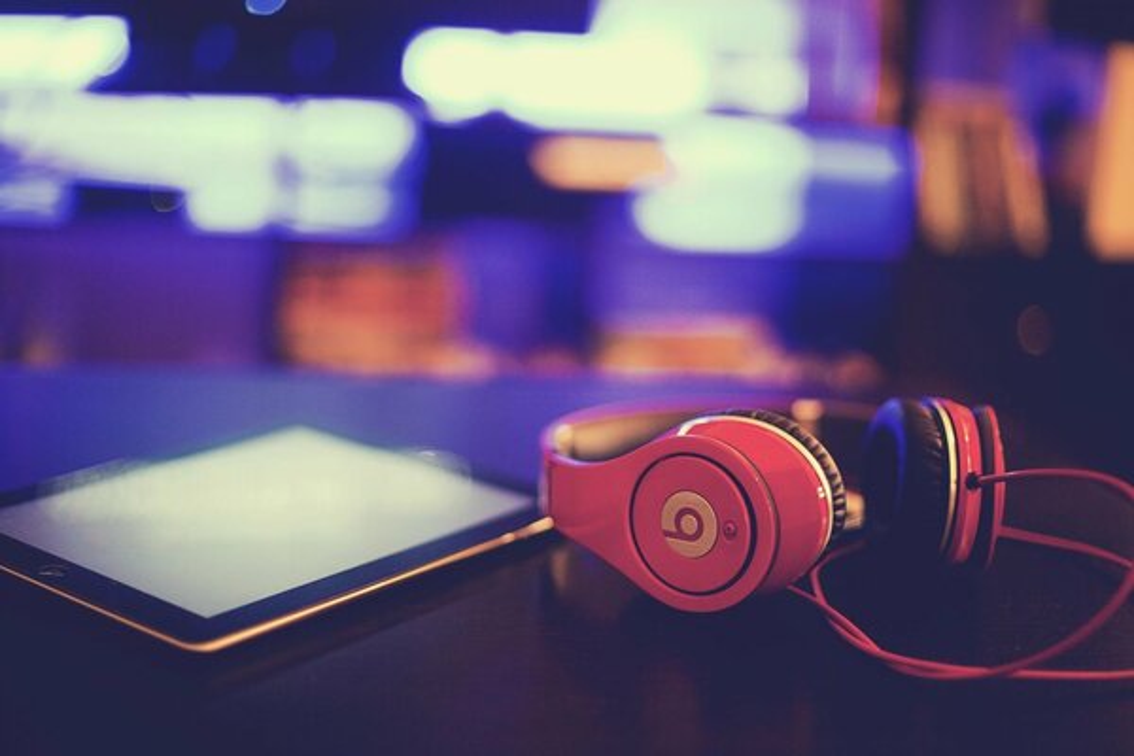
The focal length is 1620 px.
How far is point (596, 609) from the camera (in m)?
0.762
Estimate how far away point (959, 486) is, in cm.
76.1
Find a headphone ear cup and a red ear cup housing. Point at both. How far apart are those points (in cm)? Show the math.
Headphone ear cup: at (908, 481), depth: about 77.5 cm
Red ear cup housing: at (785, 484), depth: about 72.6 cm
Difference in the image plane: about 6.5 cm
Depth difference = 77.5 - 72.6 = 4.9 cm
Straight-line distance = sqrt(difference in the image plane^2 + depth difference^2) = sqrt(6.5^2 + 4.9^2) = 8.1 cm
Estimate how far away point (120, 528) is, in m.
0.777
